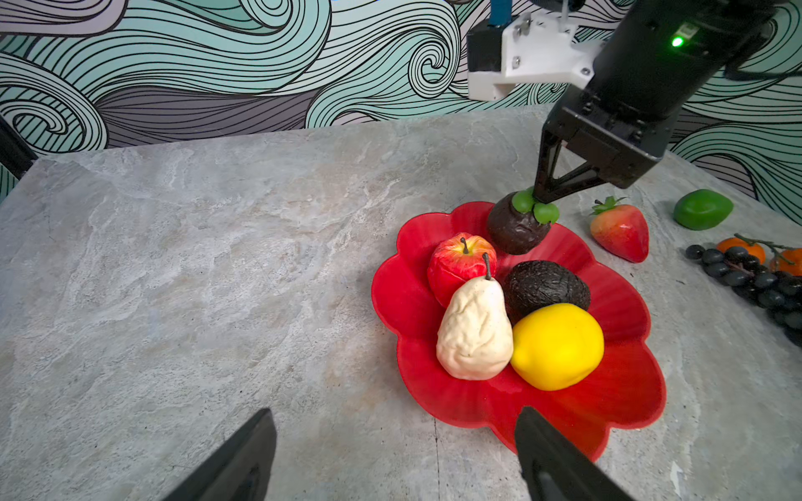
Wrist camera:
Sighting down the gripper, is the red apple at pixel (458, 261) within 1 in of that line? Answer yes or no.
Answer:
No
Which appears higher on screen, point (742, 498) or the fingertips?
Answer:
The fingertips
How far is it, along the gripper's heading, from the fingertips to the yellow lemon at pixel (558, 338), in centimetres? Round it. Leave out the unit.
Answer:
11
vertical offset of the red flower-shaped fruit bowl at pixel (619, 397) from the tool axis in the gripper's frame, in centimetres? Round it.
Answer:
10 down
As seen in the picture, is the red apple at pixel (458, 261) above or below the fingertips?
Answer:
Above
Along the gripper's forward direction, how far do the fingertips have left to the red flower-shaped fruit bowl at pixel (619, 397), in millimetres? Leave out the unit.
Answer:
89
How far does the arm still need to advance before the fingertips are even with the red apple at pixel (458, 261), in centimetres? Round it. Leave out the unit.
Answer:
17
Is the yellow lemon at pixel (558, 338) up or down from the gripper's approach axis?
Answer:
down
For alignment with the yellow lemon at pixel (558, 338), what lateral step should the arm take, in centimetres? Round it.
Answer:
13 right
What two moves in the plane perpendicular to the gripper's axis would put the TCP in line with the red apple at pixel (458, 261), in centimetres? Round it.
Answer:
6 right, 3 down
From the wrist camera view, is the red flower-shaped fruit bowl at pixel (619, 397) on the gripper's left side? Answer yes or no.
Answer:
No
